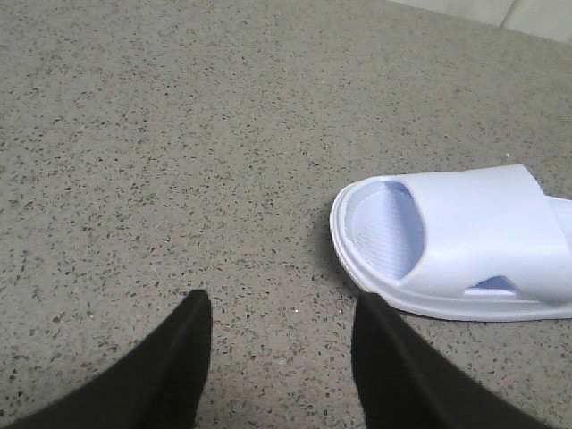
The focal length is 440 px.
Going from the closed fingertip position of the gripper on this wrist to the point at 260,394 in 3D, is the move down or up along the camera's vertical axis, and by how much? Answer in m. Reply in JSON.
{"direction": "down", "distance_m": 0.063}

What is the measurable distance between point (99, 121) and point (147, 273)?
12.4 cm

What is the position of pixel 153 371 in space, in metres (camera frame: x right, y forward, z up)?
(-0.022, 0.074, -0.029)

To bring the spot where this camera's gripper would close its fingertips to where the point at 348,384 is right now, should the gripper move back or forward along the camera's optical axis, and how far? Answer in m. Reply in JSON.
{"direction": "forward", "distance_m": 0.111}

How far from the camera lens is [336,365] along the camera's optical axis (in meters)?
0.233

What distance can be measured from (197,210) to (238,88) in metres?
0.131

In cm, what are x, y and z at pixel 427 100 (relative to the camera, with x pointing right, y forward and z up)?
(13.0, 40.8, 8.9)

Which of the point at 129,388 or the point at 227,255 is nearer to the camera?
the point at 129,388

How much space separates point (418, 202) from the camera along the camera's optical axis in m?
0.259

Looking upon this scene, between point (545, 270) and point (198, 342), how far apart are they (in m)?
0.212

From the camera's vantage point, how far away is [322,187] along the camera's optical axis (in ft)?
1.021

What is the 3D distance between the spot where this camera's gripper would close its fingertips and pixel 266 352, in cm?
12.3

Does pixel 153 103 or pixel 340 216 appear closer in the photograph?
pixel 340 216

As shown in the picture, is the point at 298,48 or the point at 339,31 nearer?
the point at 298,48

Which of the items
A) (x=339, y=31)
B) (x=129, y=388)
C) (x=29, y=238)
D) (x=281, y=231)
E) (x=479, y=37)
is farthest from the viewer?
(x=479, y=37)

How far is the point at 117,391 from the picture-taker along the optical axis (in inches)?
2.69

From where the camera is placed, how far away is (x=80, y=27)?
36.6 centimetres

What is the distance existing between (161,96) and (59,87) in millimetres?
70

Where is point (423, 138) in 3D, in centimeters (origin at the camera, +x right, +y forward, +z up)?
(11.5, 37.1, 4.9)

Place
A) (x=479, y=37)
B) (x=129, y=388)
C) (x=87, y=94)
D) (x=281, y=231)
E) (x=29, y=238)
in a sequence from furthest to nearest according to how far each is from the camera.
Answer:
(x=479, y=37)
(x=87, y=94)
(x=281, y=231)
(x=29, y=238)
(x=129, y=388)

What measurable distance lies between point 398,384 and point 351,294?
181 mm

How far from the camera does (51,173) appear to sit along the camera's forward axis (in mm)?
270

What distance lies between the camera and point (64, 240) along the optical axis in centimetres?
24.4

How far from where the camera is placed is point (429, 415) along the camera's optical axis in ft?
0.221

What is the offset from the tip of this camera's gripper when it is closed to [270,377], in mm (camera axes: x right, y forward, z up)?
(-8, 106, -57)

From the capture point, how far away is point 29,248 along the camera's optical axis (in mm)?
237

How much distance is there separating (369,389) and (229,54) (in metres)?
0.338
